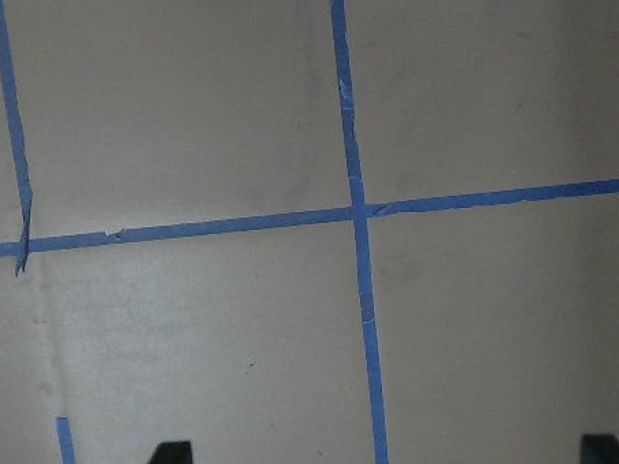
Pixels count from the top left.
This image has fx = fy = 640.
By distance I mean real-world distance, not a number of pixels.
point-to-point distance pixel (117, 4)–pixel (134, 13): 1.4 centimeters
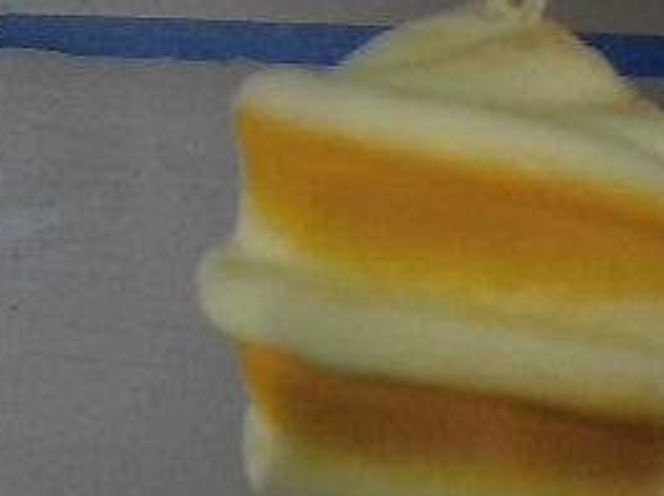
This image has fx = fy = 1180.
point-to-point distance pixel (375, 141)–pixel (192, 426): 20.7 centimeters
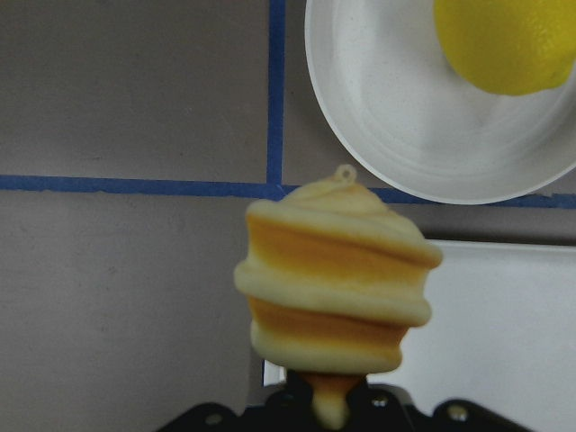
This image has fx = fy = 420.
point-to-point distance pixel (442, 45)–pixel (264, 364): 24.2 centimeters
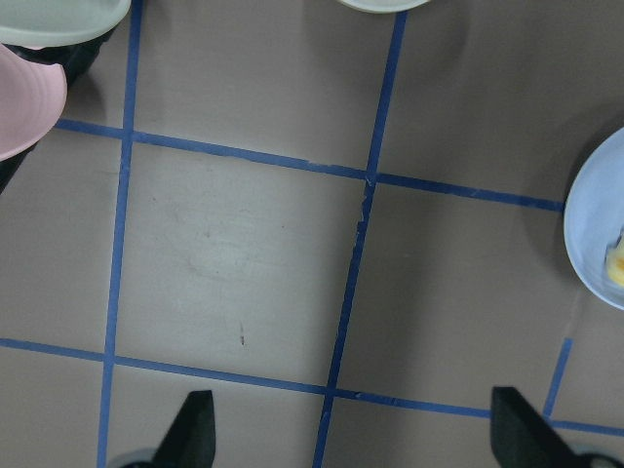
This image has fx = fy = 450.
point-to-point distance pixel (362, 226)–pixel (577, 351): 27.4 centimeters
